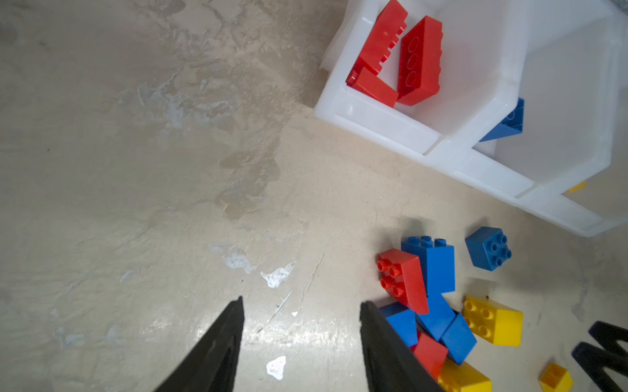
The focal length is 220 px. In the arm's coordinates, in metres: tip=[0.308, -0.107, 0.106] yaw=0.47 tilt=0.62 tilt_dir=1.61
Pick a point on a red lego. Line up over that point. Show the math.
Red lego: pixel (397, 264)
Spot straight below the gripper: (269, 265)
Gap right in the picture ≈ 0.105 m
Gap up in the picture ≈ -0.001 m
Picture right, in the arm's axes = (cos(yaw), sin(yaw)) = (cos(0.47), sin(0.47)) = (0.892, 0.453)
Picture up, in the arm's axes = (-sin(yaw), cos(yaw)) = (-0.453, 0.892)
Move = gap right * picture right + gap up * picture up = 0.105 * (0.892, 0.453) + (-0.001) * (-0.453, 0.892) = (0.094, 0.047) m
New position = tip + move = (0.308, -0.107) + (0.094, 0.047) = (0.402, -0.060) m
Distance to move = sqrt(0.094^2 + 0.047^2) = 0.105 m
Lined up already (within 0.02 m)? 0.105 >= 0.02, so no
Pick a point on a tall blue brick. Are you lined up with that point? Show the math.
Tall blue brick: pixel (400, 316)
Spot straight below the gripper: (269, 265)
Gap right in the picture ≈ 0.117 m
Gap up in the picture ≈ -0.047 m
Picture right, in the arm's axes = (cos(yaw), sin(yaw)) = (cos(0.47), sin(0.47)) = (0.892, 0.453)
Picture up, in the arm's axes = (-sin(yaw), cos(yaw)) = (-0.453, 0.892)
Move = gap right * picture right + gap up * picture up = 0.117 * (0.892, 0.453) + (-0.047) * (-0.453, 0.892) = (0.126, 0.011) m
New position = tip + move = (0.308, -0.107) + (0.126, 0.011) = (0.434, -0.096) m
Distance to move = sqrt(0.126^2 + 0.011^2) = 0.126 m
Lined up (within 0.02 m)? 0.126 >= 0.02, so no
